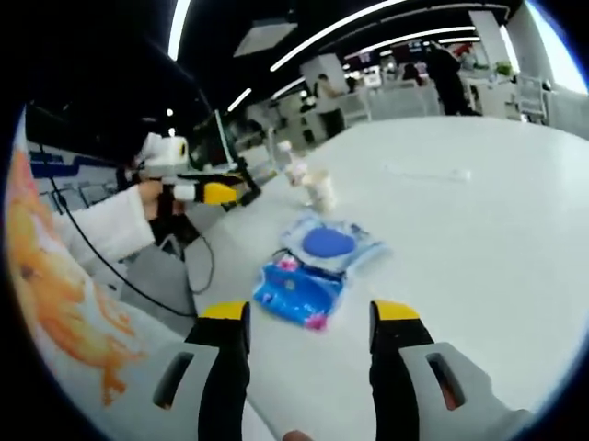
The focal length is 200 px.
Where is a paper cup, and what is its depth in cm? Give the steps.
Pixel: (317, 184)
Edge pixels: (309, 196), (331, 186)
Size in the image = √((331 - 309)² + (196 - 186)²) = 24 px
Real size ≈ 5.4 cm
Distance from the camera = focal length · real size / size in the image = 200 · 5.4 / 24 = 45.0 cm
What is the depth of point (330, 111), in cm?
313.1
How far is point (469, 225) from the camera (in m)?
0.235
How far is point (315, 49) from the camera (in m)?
2.869
